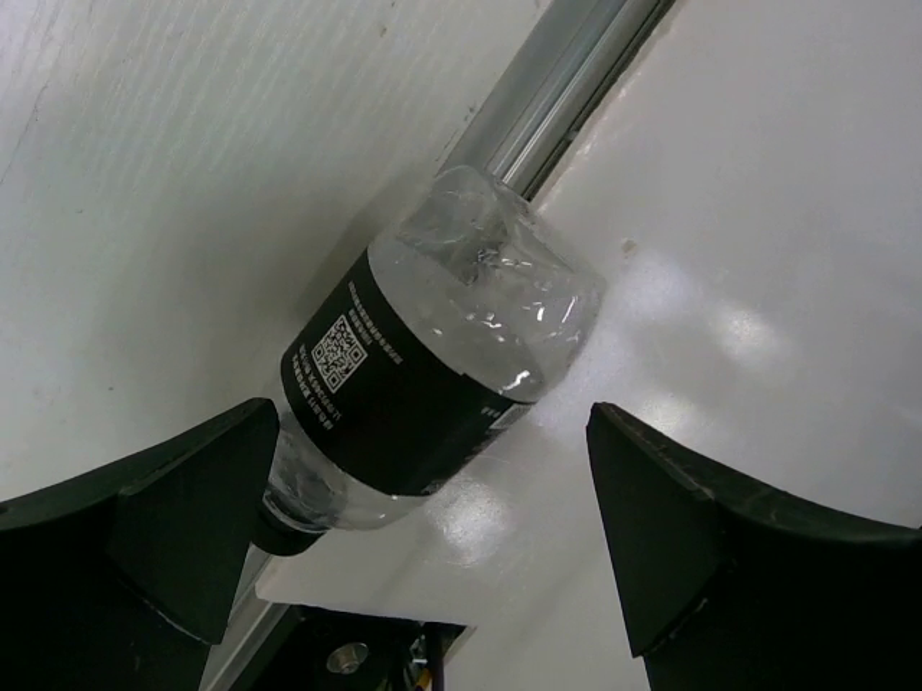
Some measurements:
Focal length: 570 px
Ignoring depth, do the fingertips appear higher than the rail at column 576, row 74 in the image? no
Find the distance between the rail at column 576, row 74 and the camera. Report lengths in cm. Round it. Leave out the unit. 18
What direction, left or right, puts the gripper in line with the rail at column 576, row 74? right
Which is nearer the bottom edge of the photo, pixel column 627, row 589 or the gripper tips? pixel column 627, row 589
